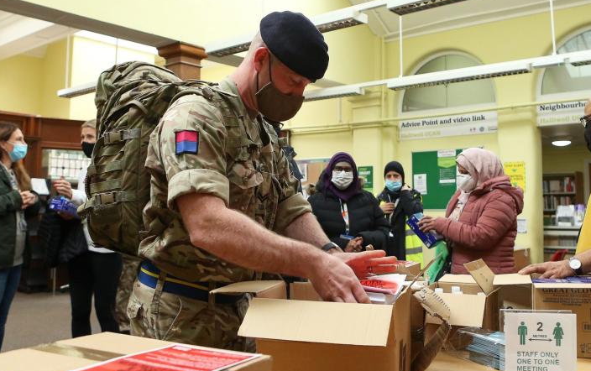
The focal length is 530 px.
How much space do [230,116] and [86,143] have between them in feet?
6.84

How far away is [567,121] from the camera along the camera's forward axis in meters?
6.56

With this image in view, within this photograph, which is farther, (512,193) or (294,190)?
(512,193)

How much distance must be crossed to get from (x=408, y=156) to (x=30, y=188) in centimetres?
570

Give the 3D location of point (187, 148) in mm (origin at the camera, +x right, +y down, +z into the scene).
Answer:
(-222, -76, 1110)

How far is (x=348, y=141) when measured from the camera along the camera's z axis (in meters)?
8.29

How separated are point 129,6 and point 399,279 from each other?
160 inches

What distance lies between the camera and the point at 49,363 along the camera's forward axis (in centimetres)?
64

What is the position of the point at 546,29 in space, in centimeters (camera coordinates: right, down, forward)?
(330, -204, 671)

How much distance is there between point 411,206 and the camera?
163 inches

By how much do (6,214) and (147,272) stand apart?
190 cm

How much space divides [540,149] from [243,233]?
6.83 metres

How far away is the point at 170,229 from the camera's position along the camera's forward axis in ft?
3.98

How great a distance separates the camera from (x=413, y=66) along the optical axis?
7942mm

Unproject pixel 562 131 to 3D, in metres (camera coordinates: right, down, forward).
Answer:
(3.79, -0.77, 7.31)

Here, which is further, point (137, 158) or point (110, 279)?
point (110, 279)

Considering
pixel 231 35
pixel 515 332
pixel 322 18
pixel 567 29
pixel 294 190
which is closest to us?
pixel 515 332

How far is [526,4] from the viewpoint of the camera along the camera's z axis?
675 cm

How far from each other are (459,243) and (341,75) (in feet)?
16.2

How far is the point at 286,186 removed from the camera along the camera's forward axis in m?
1.55

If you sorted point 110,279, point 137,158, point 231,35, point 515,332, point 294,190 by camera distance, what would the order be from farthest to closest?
point 231,35
point 110,279
point 294,190
point 137,158
point 515,332

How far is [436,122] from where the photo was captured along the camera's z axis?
300 inches

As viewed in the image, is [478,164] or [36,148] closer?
[478,164]
